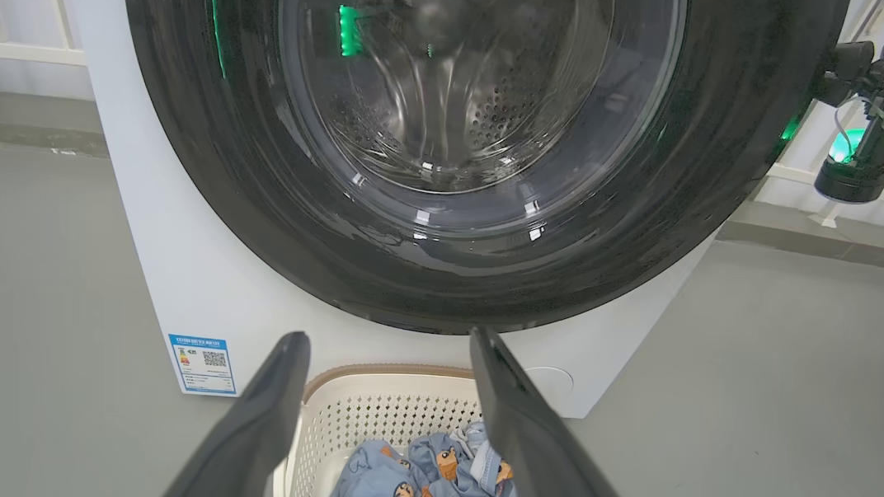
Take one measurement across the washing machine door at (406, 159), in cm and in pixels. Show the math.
Actual span ≈ 44.7 cm
Edge pixels: (180, 159), (773, 159)
Apparent span = 773 − 180 = 593 px
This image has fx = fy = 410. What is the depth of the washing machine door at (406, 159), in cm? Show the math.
Depth = focal length × actual span / apparent span = 410 × 44.7 / 593 = 30.9 cm
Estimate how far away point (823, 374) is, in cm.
78.6
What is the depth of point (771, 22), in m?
0.25
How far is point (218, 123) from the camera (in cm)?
29.7
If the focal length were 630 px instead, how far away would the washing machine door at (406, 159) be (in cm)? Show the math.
Depth = focal length × actual span / apparent span = 630 × 44.7 / 593 = 47.5 cm
